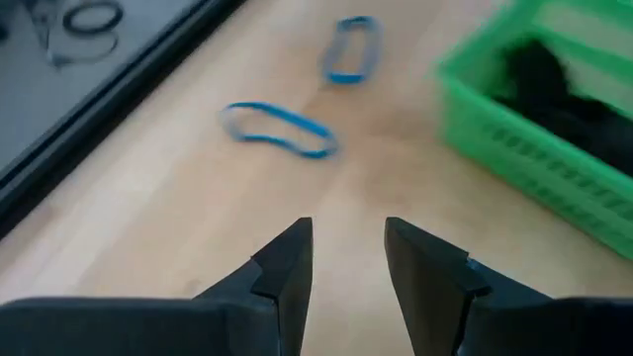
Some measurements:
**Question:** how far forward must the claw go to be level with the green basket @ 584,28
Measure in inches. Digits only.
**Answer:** 4.4

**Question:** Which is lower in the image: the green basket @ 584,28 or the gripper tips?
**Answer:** the gripper tips

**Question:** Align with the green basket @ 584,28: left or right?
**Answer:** right

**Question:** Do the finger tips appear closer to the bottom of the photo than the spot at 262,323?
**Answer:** no

